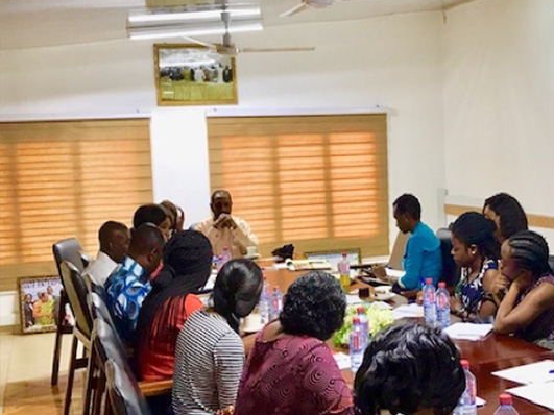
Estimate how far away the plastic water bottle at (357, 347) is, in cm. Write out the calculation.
Edges: (356, 314), (356, 371)
Real size ≈ 21.6 cm
Size in the image = 371 - 314 = 57 px
Focal length ≈ 760 px
Distance from the camera = focal length · real size / size in the image = 760 · 21.6 / 57 = 288.0 cm
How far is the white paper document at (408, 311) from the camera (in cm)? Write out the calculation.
Edges: (393, 312), (423, 310)
Real size ≈ 14.7 cm
Size in the image = √((423 - 393)² + (312 - 310)²) = 30 px
Distance from the camera = focal length · real size / size in the image = 760 · 14.7 / 30 = 372.4 cm
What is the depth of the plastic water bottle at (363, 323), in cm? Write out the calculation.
Edges: (359, 306), (366, 345)
Real size ≈ 15.8 cm
Size in the image = √((366 - 359)² + (345 - 306)²) = 40 px
Distance from the camera = focal length · real size / size in the image = 760 · 15.8 / 40 = 300.2 cm
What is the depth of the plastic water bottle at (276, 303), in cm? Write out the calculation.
Edges: (276, 286), (274, 319)
Real size ≈ 17.6 cm
Size in the image = √((276 - 274)² + (319 - 286)²) = 33 px
Distance from the camera = focal length · real size / size in the image = 760 · 17.6 / 33 = 405.3 cm
